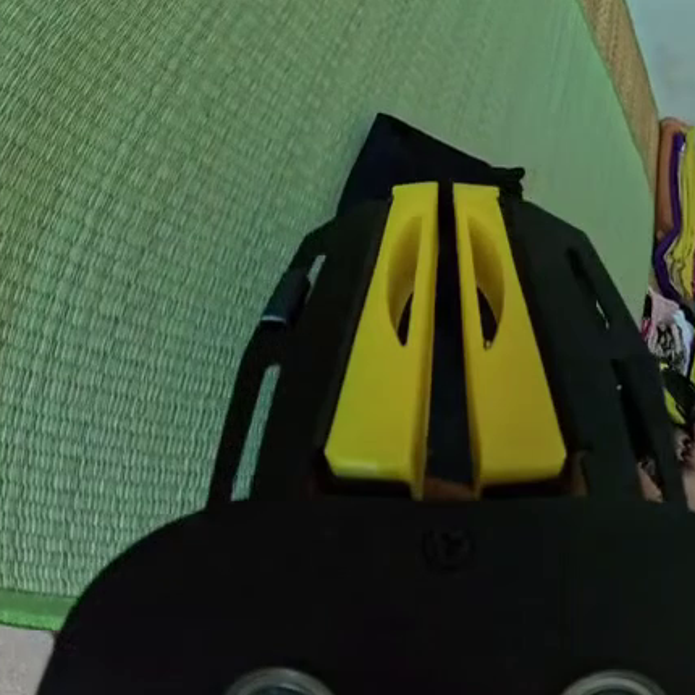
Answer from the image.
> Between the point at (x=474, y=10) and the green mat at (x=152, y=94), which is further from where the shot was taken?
Comparing the point at (x=474, y=10) and the green mat at (x=152, y=94), the more distant object is the point at (x=474, y=10).
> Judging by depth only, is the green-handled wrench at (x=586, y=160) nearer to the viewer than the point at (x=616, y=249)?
I can't find the green-handled wrench in this picture.
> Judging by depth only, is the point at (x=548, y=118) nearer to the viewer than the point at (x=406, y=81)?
no
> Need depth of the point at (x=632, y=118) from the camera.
In camera coordinates, the point at (x=632, y=118) has a depth of 106.8 centimetres.
